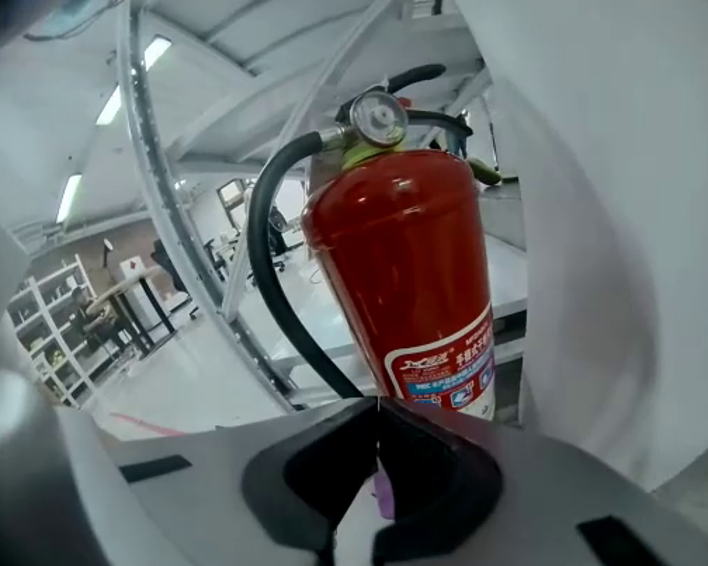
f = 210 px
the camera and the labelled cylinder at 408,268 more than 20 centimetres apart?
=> no
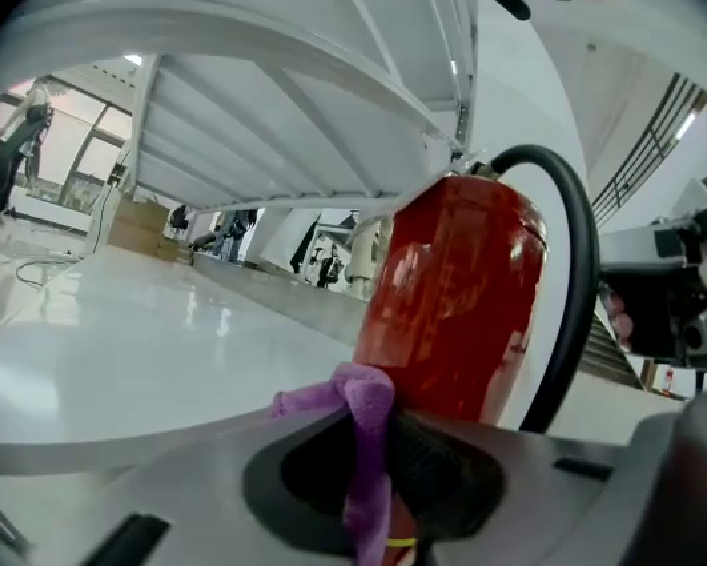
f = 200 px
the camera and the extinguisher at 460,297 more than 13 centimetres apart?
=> no
